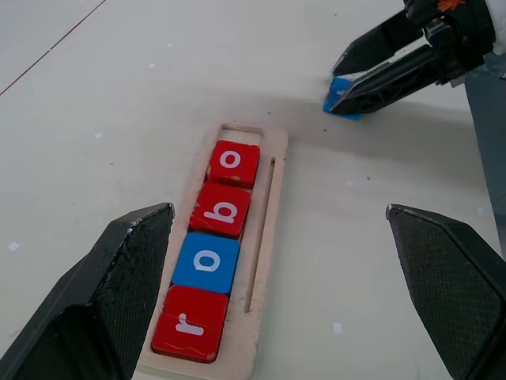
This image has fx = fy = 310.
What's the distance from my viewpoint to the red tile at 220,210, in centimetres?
Around 18.6 cm.
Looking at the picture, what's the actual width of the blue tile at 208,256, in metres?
Approximately 0.031 m.
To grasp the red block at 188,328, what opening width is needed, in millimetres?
I'd estimate 31 mm.
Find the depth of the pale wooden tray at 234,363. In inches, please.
Somewhere near 5.7 in.
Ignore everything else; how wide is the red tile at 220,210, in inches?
About 1.2 in.
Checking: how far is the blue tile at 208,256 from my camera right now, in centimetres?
I'd say 17.0 cm.
